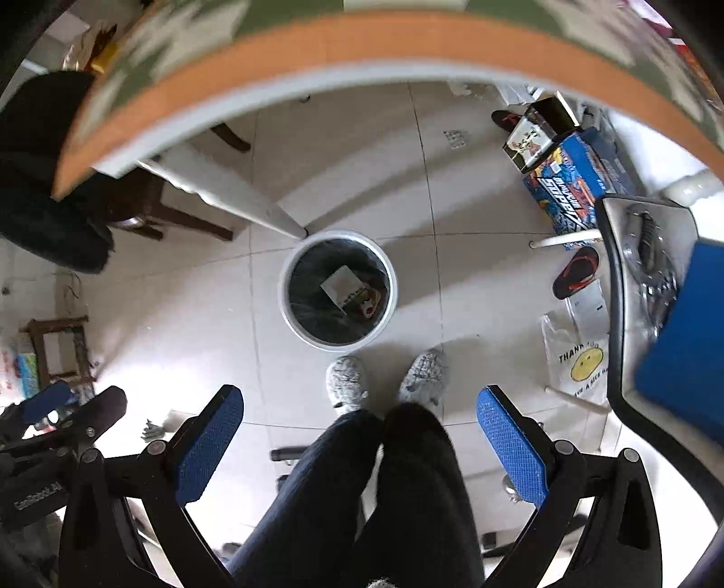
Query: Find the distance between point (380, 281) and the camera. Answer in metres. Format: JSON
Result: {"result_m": 0.694}
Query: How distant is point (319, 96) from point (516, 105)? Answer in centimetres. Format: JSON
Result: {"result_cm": 73.1}
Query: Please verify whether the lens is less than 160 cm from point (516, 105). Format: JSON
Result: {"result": true}
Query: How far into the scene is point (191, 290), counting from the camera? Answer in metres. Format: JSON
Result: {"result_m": 0.884}
